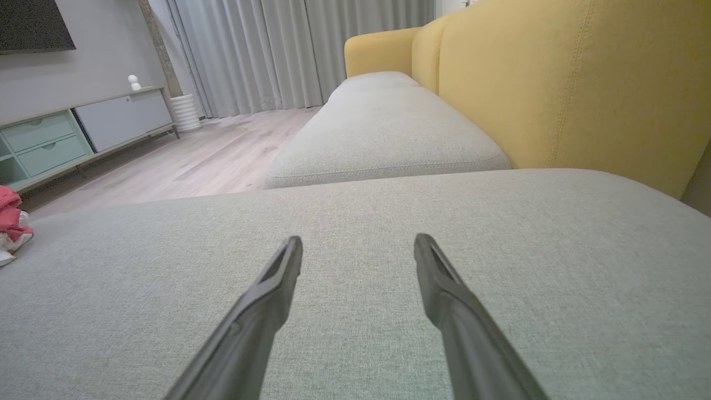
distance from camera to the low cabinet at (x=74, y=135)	186.7 centimeters.
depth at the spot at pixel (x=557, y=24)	48.3 centimeters.
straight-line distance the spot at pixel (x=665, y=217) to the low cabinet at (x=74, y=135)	279.2 centimeters.
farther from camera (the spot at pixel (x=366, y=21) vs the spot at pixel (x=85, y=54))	The spot at pixel (x=366, y=21).
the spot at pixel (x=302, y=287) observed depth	22.9 centimeters.
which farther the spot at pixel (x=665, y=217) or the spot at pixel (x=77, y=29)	The spot at pixel (x=77, y=29).
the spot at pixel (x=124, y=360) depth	18.6 centimeters.
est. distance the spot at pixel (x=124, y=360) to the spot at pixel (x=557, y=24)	71.9 centimeters.
